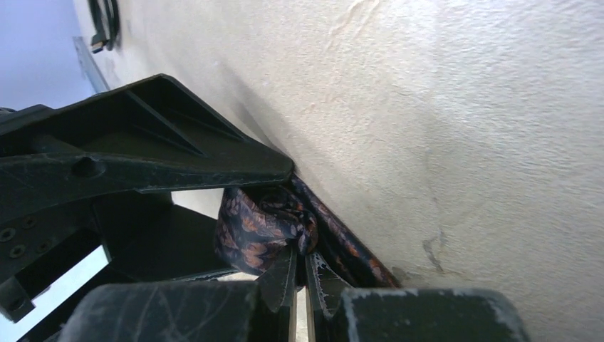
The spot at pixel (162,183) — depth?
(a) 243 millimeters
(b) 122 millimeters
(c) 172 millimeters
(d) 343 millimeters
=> b
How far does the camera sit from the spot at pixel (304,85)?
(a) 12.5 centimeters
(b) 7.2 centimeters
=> a
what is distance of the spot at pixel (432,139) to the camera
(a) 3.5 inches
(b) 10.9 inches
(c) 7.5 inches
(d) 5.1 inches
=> a
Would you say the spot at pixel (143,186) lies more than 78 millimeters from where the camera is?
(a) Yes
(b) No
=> a
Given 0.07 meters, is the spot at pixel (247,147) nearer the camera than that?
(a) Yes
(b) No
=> b
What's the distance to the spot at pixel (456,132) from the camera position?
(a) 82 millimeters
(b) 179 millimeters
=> a
